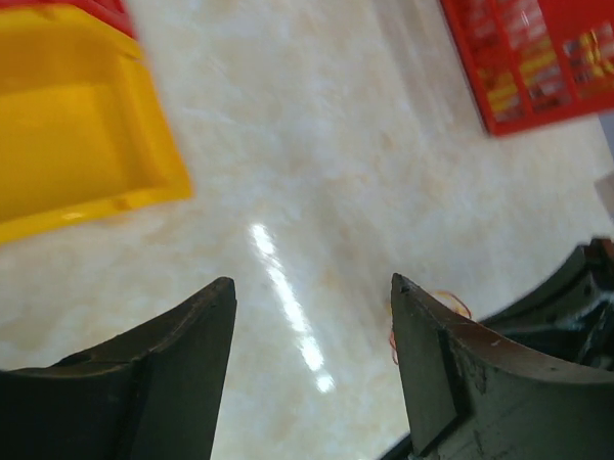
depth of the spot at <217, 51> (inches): 13.7
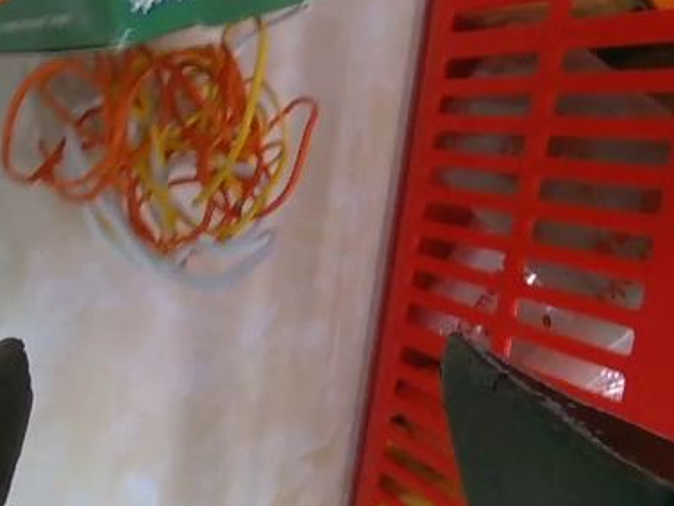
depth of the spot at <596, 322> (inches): 9.5
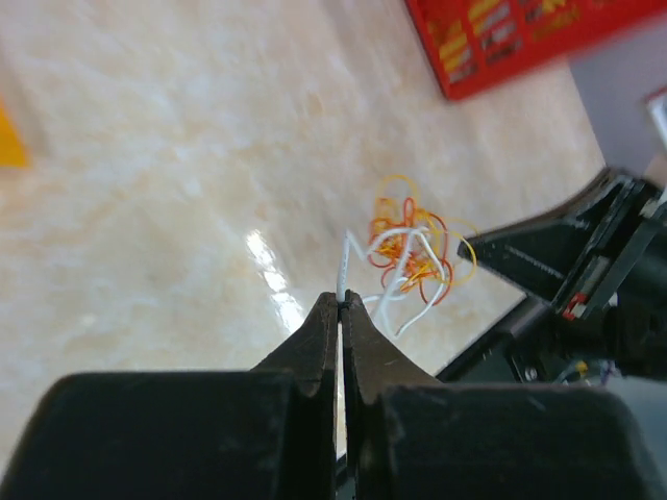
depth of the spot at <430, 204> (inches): 16.4
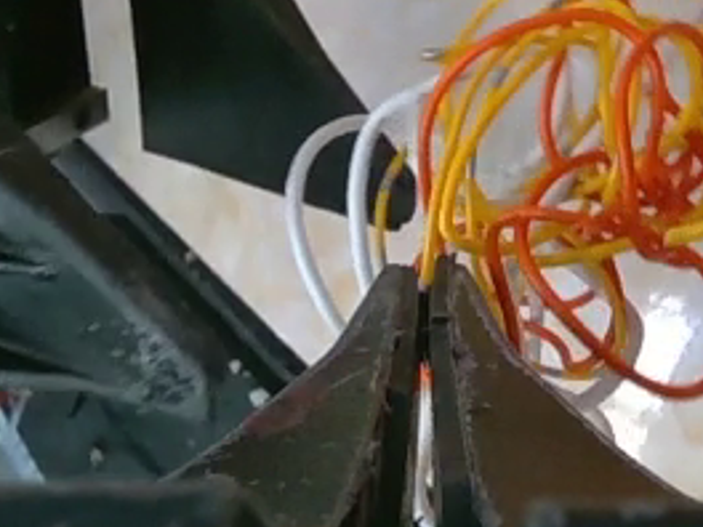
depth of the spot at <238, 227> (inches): 16.1
